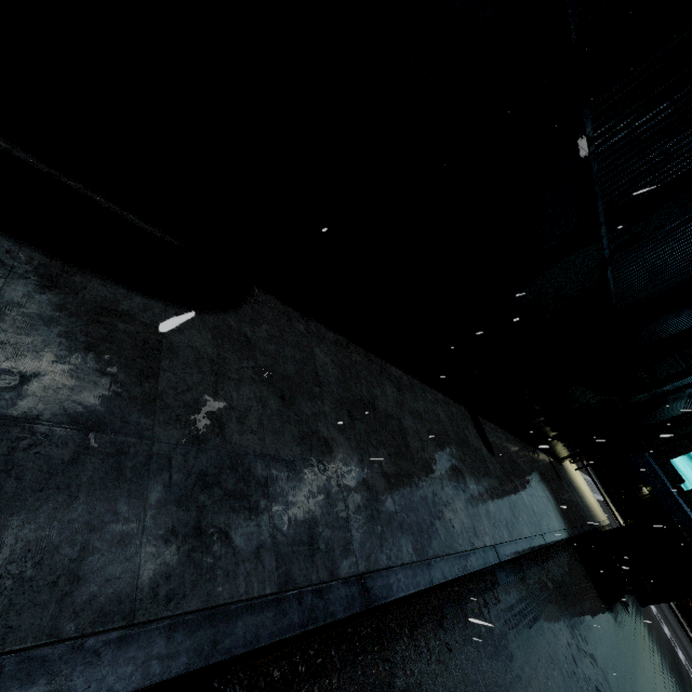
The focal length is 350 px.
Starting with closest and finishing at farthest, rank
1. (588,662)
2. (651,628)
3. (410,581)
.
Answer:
1. (410,581)
2. (588,662)
3. (651,628)

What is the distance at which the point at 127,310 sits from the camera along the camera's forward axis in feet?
11.2

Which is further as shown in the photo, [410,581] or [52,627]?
[410,581]

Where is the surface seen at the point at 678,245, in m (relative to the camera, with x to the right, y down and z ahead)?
(7.34, -2.21, 7.64)

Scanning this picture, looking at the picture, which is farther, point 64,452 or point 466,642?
point 466,642

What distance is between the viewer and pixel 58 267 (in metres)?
3.11

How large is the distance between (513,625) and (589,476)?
50.6 metres

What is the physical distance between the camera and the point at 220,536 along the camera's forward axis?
2.99 meters

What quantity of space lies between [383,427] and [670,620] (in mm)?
46341

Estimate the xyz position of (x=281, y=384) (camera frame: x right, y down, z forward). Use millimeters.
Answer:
(-880, 525, 4734)

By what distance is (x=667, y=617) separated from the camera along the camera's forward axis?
31.2 metres

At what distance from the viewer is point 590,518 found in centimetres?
2302

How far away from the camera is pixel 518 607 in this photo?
764cm

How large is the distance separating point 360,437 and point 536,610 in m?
7.12

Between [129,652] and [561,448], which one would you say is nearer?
[129,652]

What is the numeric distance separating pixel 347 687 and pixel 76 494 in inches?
128

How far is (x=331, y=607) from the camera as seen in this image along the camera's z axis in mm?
3477

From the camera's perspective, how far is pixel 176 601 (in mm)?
2500

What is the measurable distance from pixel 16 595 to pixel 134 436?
114 cm

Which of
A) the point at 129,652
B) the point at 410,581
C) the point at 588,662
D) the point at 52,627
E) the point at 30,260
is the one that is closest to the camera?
the point at 52,627

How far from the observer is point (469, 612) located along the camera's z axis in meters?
5.98

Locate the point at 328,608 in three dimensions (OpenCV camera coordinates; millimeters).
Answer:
(-177, 2608, 3441)

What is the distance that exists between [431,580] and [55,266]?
600cm
